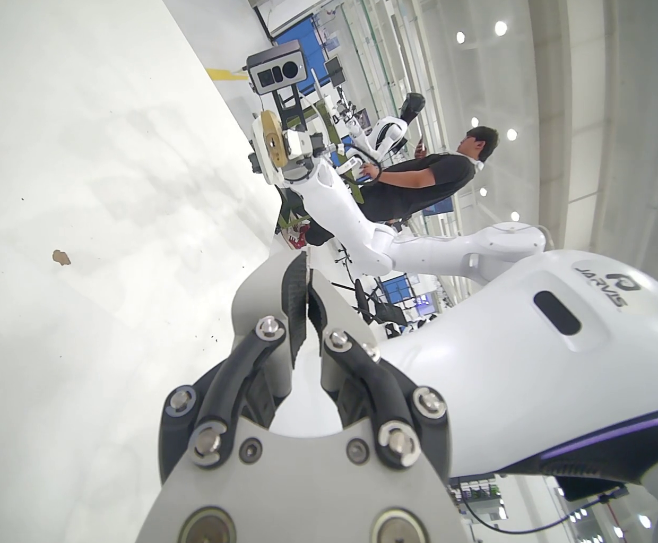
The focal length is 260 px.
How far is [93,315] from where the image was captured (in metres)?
0.192

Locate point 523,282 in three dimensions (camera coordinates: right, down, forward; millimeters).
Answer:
(270, 15, 359)

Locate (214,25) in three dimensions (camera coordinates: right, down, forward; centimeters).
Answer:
(-122.7, -265.9, 250.1)

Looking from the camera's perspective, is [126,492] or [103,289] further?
[103,289]

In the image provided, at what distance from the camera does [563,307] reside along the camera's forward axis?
0.303 m

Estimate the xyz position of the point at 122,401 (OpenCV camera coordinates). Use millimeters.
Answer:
(-172, 109, 192)

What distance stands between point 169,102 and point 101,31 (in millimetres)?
119

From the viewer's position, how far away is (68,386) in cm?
15.9

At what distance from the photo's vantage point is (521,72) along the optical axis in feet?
11.147

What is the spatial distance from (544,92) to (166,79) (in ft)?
15.467

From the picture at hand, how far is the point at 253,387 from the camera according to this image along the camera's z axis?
76mm

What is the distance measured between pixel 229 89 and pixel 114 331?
296.0 centimetres

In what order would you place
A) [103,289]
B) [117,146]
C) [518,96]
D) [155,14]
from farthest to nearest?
[518,96] > [155,14] > [117,146] > [103,289]

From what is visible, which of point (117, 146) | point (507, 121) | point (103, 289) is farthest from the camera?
point (507, 121)

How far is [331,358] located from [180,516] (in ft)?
0.178

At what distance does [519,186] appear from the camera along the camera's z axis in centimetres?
445.5

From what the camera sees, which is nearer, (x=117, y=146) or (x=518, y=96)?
(x=117, y=146)

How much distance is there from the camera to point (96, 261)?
21.0 cm

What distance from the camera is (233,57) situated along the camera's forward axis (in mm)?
2755

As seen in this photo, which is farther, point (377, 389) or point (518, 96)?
point (518, 96)

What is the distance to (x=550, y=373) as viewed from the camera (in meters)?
0.276

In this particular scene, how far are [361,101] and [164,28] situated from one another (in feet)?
17.907

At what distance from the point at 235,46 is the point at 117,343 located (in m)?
4.055
